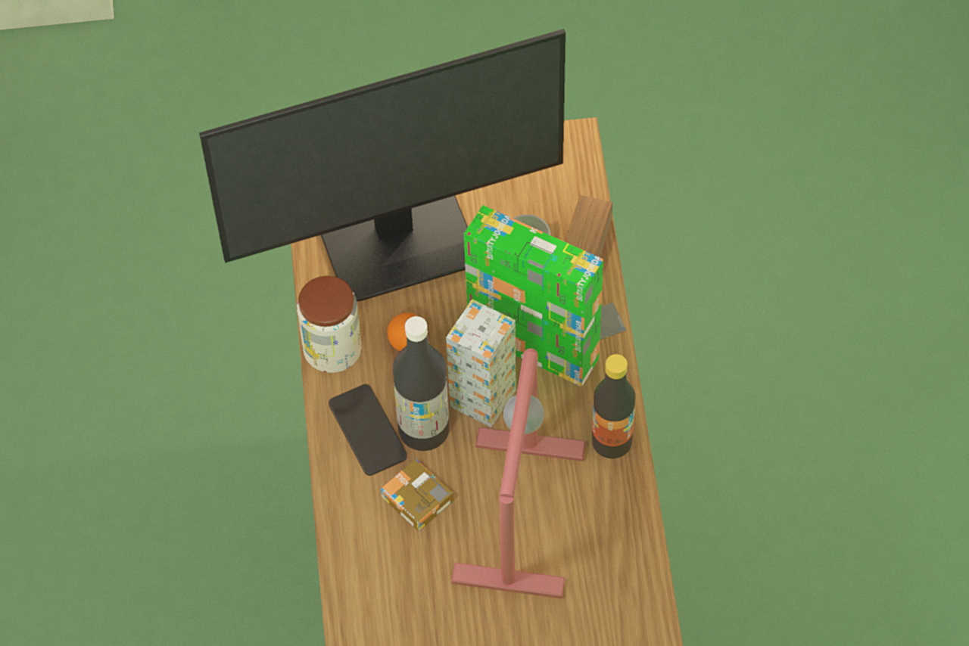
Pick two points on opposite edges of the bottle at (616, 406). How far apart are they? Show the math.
Actual span ≈ 5.8 cm
Opposite edges: (593, 405), (634, 407)
Span in pixels = √((634 - 593)² + (407 - 405)²) = 41 px
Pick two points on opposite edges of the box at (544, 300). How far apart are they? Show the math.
Actual span ≈ 21.5 cm
Opposite edges: (466, 265), (599, 326)
Span in pixels = √((599 - 466)² + (326 - 265)²) = 146 px
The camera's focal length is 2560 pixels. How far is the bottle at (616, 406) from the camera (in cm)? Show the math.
Distance from the camera = focal length × actual span / span in pixels = 2560 × 5.8 / 41 = 362.1 cm
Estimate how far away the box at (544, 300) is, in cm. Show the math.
Distance from the camera = focal length × actual span / span in pixels = 2560 × 21.5 / 146 = 377.0 cm
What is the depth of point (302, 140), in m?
3.654
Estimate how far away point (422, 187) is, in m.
3.861
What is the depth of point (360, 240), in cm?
396.3
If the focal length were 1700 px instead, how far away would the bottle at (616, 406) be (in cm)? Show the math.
Distance from the camera = focal length × actual span / span in pixels = 1700 × 5.8 / 41 = 240.5 cm
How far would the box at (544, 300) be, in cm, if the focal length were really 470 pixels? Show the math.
Distance from the camera = focal length × actual span / span in pixels = 470 × 21.5 / 146 = 69.2 cm
